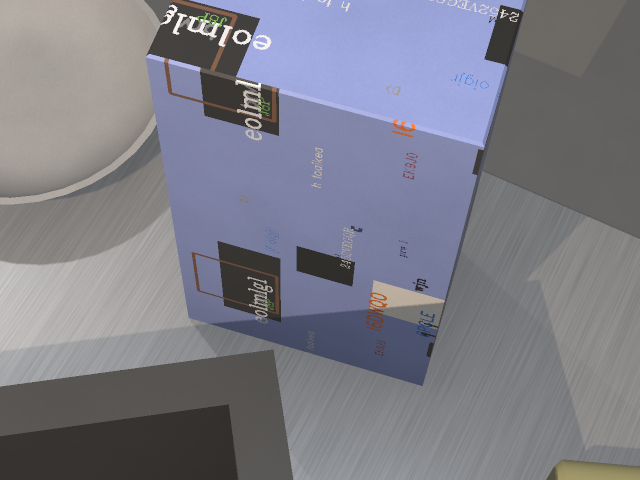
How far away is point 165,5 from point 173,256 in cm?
103.9

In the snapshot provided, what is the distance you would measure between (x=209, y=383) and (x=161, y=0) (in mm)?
1253

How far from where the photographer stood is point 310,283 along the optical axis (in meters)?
0.408

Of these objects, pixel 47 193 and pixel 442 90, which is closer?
pixel 442 90

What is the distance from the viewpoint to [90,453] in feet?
0.925

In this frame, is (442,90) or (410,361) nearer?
(442,90)

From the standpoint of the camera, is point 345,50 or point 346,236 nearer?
point 345,50

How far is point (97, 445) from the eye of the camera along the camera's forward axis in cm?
27.8

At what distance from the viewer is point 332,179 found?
1.138 ft

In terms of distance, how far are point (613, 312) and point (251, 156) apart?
0.609ft

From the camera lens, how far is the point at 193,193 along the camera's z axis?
37.9 cm

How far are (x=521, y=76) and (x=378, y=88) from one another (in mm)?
1143

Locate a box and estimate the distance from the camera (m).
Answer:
(328, 164), 0.341 m

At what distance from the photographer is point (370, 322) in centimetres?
42.0

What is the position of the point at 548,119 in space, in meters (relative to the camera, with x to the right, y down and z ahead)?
(0.260, -0.137, 1.403)

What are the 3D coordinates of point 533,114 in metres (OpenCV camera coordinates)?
(0.243, -0.143, 1.405)

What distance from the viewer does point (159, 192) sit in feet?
1.610

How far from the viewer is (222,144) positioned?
348mm
